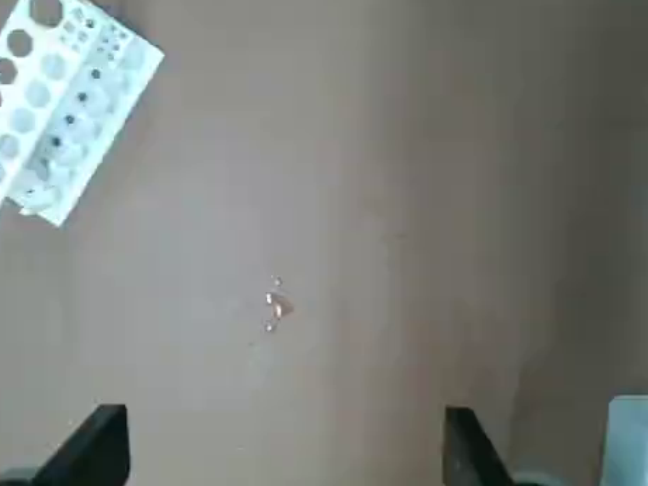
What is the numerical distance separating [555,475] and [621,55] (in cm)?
49.6

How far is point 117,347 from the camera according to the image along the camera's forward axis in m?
0.629

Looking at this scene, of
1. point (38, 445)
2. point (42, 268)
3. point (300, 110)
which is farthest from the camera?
point (38, 445)

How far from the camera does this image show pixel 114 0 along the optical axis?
541 millimetres

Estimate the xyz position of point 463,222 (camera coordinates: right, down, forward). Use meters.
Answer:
(0.152, -0.023, 0.600)

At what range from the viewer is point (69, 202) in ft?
1.915

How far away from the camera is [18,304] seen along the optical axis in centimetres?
61.5

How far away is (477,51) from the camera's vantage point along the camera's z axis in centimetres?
55.7

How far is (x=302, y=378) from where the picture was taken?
0.641 m

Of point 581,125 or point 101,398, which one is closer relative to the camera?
point 581,125

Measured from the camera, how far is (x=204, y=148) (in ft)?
1.892

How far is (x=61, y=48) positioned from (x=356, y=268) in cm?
35.9

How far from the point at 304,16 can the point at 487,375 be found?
450mm

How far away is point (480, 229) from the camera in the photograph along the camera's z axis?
1.974 ft

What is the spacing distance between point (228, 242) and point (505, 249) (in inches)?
12.08

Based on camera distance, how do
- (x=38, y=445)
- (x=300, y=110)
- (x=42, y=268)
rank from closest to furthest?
(x=300, y=110) < (x=42, y=268) < (x=38, y=445)

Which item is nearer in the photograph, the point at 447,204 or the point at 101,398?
the point at 447,204

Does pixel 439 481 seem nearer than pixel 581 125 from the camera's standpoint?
No

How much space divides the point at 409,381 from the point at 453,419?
0.507m

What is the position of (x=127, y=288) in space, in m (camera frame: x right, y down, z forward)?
(-0.222, 0.051, 0.613)

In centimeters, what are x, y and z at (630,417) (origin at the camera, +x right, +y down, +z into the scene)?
(34.5, 19.7, 61.4)

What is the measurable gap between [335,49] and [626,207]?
36.0 cm

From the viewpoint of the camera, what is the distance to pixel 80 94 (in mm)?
555
